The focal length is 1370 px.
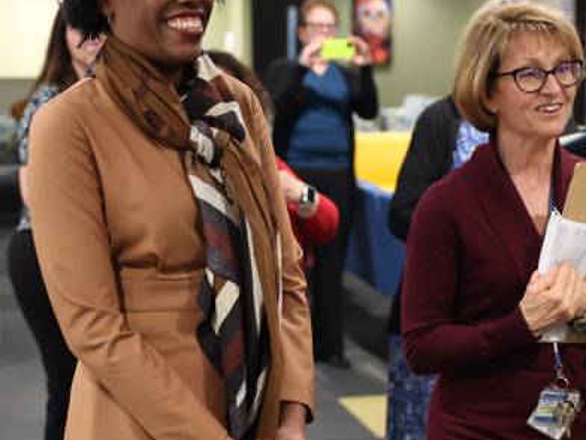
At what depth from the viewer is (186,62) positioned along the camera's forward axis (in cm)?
190

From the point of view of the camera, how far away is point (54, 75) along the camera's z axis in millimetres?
3326

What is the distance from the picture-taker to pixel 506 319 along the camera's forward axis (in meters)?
2.20

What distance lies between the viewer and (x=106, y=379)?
1.80m

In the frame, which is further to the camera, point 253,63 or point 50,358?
point 253,63

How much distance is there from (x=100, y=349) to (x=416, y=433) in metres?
1.79

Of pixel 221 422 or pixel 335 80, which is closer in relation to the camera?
pixel 221 422

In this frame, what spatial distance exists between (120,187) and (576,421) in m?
0.92

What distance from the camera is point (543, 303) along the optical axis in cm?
216

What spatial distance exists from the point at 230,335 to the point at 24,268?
161 cm

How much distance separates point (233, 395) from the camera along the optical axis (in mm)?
1865

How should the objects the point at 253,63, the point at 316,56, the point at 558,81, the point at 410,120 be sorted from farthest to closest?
1. the point at 253,63
2. the point at 410,120
3. the point at 316,56
4. the point at 558,81

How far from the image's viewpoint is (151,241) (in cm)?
183

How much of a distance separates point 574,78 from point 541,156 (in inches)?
5.7

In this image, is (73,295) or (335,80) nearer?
(73,295)

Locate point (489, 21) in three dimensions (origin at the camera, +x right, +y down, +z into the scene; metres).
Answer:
(0.33, -0.34, 2.34)

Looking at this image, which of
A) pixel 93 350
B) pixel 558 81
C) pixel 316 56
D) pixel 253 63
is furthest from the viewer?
pixel 253 63

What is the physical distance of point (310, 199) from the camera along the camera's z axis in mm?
3332

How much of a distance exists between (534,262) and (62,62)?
4.93 ft

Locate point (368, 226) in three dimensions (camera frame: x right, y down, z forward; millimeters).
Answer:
(374, 34, 6788)

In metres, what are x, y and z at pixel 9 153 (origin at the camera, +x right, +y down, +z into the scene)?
(-2.63, -0.62, 12.70)

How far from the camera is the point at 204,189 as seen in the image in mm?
1837

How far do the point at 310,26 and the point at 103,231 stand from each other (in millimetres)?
4317
